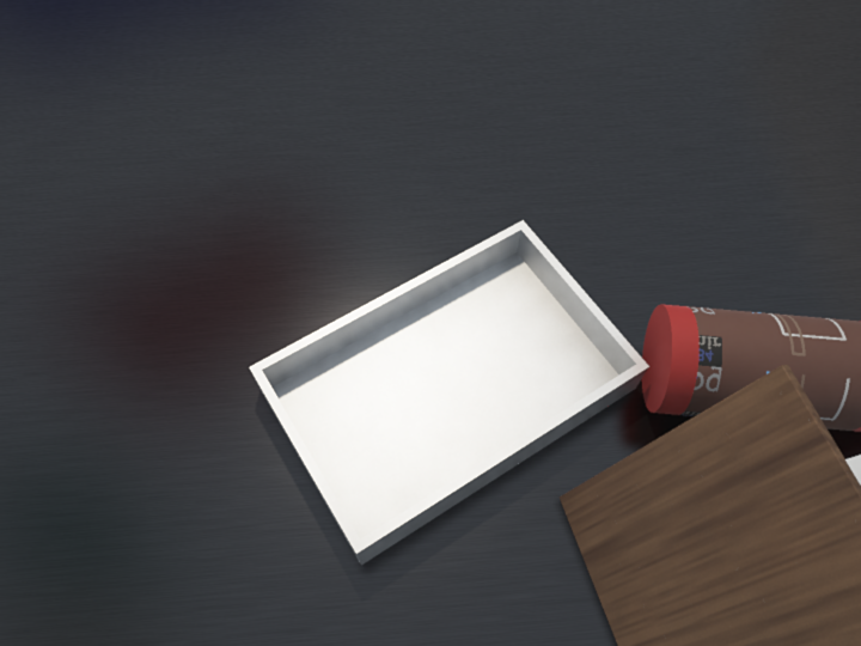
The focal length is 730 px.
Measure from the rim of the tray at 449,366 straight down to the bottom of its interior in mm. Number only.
28

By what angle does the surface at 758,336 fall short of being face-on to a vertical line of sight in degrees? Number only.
5

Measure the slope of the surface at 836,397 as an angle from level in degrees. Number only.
51

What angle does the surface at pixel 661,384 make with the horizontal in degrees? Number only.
90

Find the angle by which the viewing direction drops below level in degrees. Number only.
61

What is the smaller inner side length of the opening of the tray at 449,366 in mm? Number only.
118

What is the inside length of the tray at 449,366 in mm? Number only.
192

